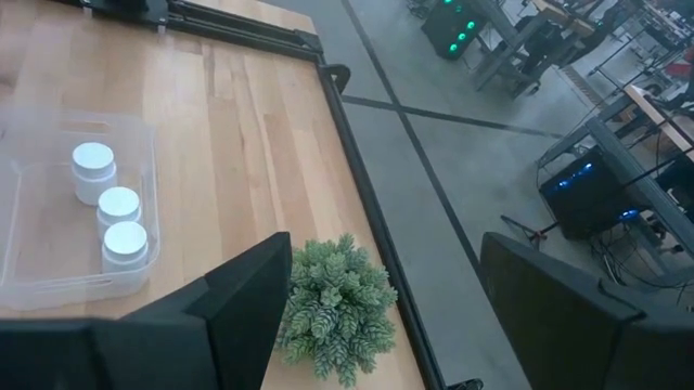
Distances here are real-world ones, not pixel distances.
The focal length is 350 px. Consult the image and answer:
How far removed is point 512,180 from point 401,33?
1.809 metres

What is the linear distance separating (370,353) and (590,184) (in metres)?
2.916

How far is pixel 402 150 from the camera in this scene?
2364 millimetres

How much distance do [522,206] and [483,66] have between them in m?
1.720

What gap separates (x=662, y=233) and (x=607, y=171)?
3.274ft

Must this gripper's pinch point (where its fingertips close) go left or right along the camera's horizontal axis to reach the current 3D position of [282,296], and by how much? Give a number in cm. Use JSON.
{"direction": "left", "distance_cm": 2.9}

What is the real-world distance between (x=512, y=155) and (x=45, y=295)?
3273mm

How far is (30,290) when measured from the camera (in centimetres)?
34.3

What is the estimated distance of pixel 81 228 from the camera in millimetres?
394

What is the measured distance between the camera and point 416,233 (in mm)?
1970

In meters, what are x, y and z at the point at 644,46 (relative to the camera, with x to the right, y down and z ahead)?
(3.130, -1.534, 3.632)

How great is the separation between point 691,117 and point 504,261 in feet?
12.318

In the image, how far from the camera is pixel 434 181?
2.326m

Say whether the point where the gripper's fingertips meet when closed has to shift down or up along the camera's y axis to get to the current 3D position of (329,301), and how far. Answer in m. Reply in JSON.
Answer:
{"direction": "down", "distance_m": 0.088}

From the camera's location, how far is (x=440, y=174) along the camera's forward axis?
2400 mm

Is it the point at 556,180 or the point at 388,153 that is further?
the point at 556,180

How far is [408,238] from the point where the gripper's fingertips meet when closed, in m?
1.852

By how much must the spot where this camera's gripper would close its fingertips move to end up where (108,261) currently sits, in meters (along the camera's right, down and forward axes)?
(-0.248, 0.051, 0.236)

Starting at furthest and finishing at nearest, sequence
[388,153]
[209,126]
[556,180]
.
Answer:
[556,180] > [388,153] > [209,126]

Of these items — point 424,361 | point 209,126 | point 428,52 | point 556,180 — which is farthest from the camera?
point 428,52

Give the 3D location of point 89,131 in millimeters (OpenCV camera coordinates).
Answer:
(-344, -81, 463)

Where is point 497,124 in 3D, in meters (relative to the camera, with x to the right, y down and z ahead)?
(1.421, -0.643, 3.291)

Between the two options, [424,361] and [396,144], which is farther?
[396,144]

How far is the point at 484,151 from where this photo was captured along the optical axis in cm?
288.6

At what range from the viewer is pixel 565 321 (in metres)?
0.065

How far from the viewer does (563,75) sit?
4859mm

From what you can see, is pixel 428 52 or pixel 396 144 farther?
pixel 428 52
